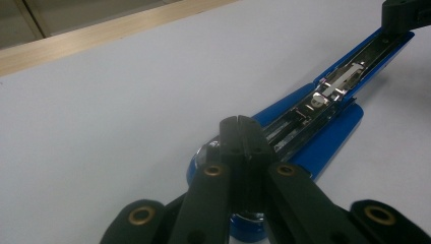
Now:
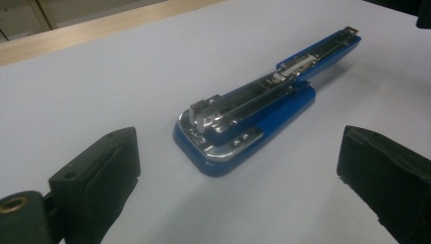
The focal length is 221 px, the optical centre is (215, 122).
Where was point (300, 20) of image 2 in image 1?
[320, 22]
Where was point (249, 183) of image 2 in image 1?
out of view
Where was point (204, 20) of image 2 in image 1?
[212, 25]
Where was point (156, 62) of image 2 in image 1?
[158, 77]
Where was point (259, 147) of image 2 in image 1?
hidden
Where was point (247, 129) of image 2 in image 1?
hidden
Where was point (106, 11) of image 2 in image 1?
[101, 19]
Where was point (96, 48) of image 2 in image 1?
[85, 61]
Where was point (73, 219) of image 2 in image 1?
on the gripper
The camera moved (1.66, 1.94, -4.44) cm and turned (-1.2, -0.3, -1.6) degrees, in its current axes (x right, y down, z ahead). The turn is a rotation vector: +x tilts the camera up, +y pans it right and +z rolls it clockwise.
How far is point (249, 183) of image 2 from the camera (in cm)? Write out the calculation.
Same point in image 1: out of view, so can't triangulate
Depth by eye ≈ 15.1 cm
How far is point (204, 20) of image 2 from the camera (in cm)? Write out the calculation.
Same point in image 1: (212, 25)
Lens distortion: small
Corrected for the turn = (212, 25) rotated by (1.2, 0.3, 1.6) degrees = (216, 19)
Disparity in x = 216 - 204 = 12 px
Pixels from centre = 216 - 215 = 1 px
Depth = (focal length × move right - pixels from centre × move ahead) / disparity = (221 × 1.66 - 1 × (-4.44)) / 12 = (366.86 - (-4.44)) / 12 = 371.3 / 12 = 30.9 cm
